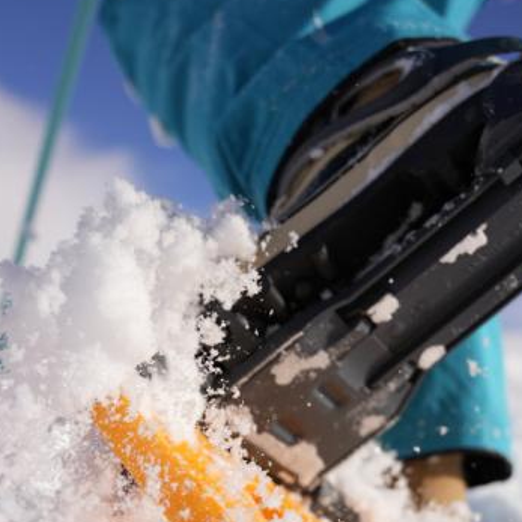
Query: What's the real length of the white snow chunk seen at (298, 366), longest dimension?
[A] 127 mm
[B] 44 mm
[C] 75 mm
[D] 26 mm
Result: [D]
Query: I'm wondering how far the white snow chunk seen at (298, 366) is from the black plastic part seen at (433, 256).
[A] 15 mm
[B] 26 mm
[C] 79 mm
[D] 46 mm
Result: [C]
